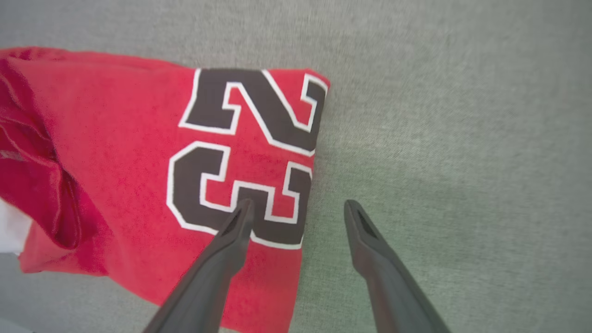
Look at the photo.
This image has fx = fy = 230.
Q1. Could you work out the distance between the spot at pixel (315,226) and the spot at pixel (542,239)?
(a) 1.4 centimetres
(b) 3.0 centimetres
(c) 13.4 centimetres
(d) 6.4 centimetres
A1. (c) 13.4 centimetres

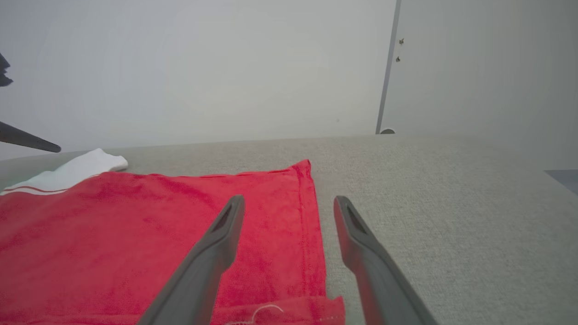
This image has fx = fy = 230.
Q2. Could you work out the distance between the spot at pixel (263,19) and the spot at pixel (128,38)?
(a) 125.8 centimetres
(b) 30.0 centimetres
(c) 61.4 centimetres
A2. (b) 30.0 centimetres

